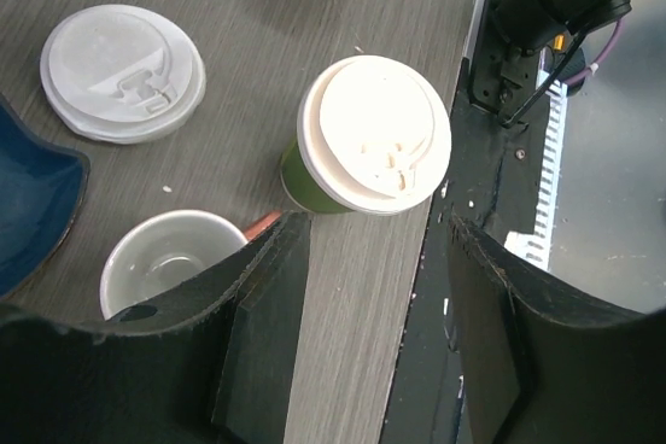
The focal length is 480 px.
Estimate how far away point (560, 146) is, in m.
0.470
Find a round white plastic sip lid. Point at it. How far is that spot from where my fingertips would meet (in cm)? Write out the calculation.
Where the fingertips would meet: pixel (376, 222), depth ≈ 14.9 cm
Round white plastic sip lid: pixel (122, 70), depth ≈ 28.4 cm
Ahead = object depth - fingertip depth = 28.4 - 14.9 = 13.5 cm
Right of the fingertips ≈ -15.7 cm
Down from the fingertips ≈ -7.5 cm
Total distance = sqrt(ahead^2 + right^2 + down^2) = sqrt(13.5^2 + (-15.7)^2 + (-7.5)^2) = 22.0 cm
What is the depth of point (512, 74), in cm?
44.9
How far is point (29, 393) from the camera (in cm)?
3.7
